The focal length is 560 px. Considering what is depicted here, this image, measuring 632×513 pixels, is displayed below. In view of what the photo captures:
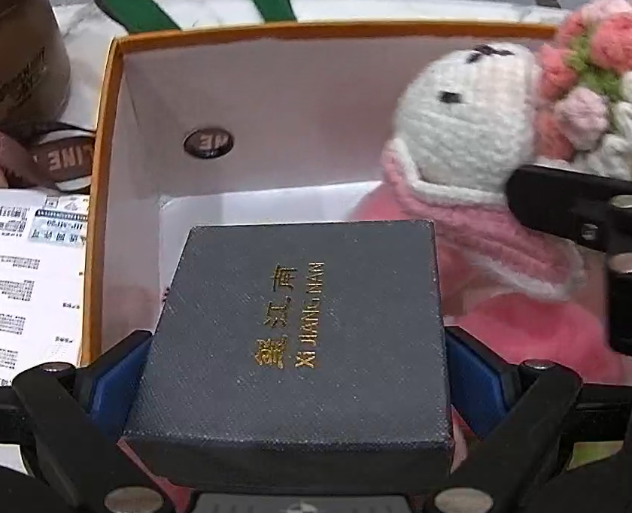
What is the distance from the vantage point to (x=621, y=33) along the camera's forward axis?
0.402 ft

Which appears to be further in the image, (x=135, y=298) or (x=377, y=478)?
(x=135, y=298)

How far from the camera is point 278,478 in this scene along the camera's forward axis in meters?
0.114

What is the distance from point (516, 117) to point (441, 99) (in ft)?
0.078

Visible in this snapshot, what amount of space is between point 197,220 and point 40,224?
0.267 feet

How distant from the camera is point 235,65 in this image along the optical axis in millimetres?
211

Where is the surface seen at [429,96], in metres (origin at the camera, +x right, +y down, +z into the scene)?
(0.035, -0.048, 0.162)

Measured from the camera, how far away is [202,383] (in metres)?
0.119

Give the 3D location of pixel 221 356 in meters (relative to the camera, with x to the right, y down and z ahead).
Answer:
(-0.021, 0.023, 0.124)

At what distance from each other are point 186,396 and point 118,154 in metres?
0.108

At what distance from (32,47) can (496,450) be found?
289 millimetres

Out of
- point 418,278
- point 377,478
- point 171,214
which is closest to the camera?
point 377,478

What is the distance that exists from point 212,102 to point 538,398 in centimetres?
18.7

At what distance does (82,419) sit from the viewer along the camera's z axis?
0.079 m

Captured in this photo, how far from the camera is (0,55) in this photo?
238mm

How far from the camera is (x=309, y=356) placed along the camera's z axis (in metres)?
0.121

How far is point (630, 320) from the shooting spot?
93 mm

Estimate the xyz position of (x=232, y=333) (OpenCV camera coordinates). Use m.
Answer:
(-0.019, 0.018, 0.128)

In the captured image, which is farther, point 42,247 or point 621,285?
point 42,247

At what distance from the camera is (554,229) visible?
5.60 inches

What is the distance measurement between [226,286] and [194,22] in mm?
284

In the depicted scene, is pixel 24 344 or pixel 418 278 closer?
pixel 418 278

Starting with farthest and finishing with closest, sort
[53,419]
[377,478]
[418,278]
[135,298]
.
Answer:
[135,298], [418,278], [377,478], [53,419]
